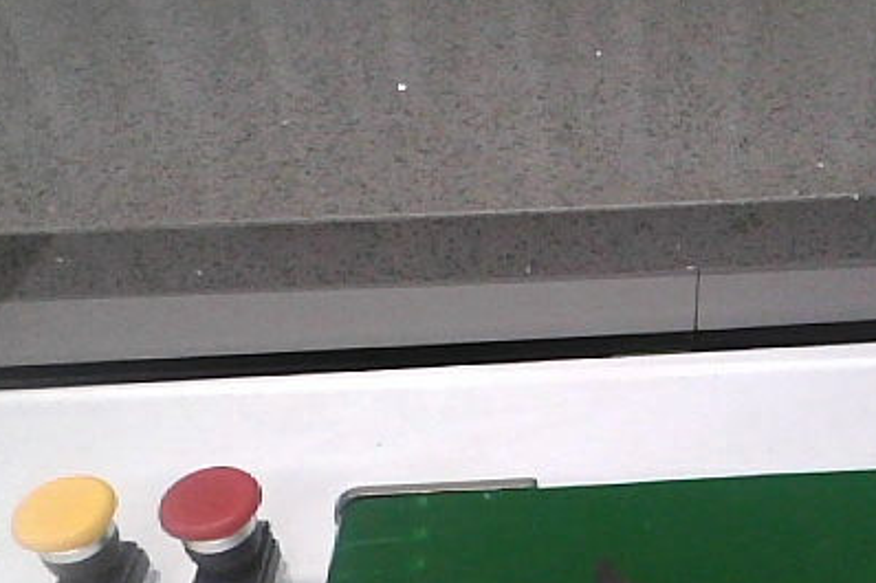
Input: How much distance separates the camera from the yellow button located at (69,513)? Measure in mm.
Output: ~415 millimetres
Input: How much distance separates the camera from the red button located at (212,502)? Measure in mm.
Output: ~418 millimetres
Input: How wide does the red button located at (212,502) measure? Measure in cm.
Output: ~3.7 centimetres
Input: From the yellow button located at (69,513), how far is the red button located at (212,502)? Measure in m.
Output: ~0.053 metres
